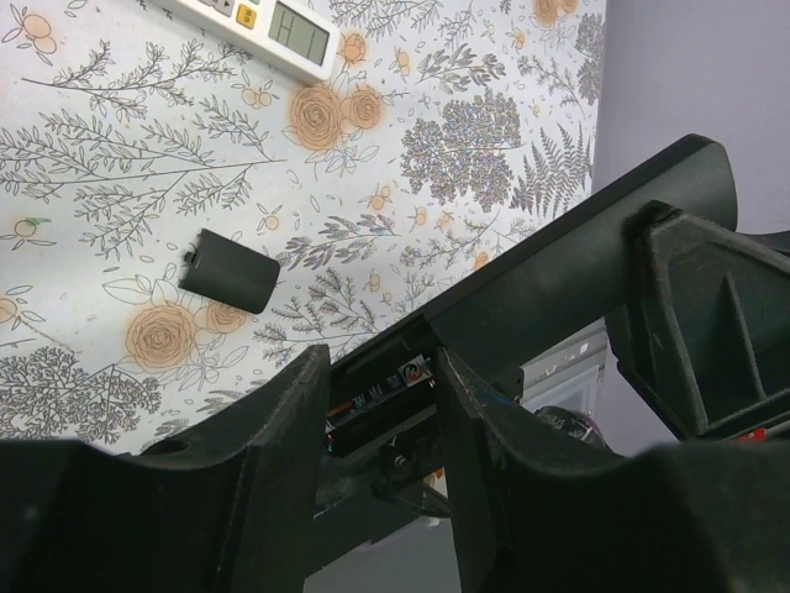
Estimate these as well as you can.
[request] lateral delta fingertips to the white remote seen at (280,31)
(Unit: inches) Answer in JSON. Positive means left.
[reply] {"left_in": 2.4}
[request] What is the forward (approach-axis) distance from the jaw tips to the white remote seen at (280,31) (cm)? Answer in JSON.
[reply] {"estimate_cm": 21.3}
